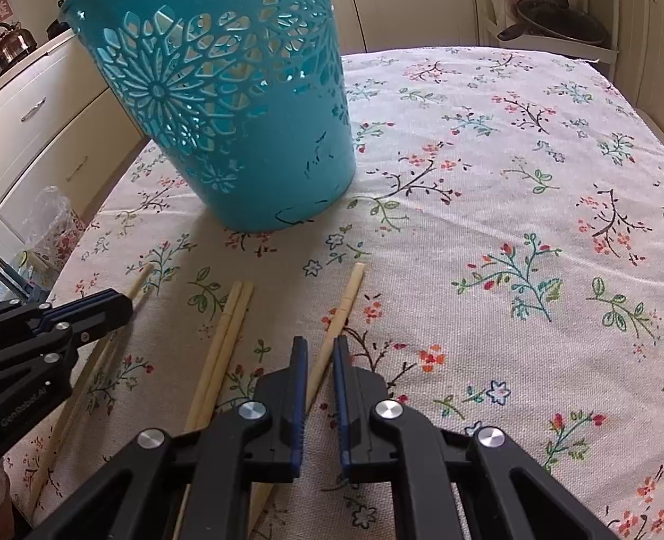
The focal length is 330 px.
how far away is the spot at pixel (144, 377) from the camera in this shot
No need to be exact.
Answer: 14 cm
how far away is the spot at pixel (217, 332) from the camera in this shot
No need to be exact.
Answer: 14 cm
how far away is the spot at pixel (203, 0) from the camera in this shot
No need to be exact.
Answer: 8 cm
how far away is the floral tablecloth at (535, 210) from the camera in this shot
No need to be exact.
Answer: 15 cm
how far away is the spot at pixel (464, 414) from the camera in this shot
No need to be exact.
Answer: 10 cm
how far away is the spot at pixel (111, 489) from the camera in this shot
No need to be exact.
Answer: 5 cm
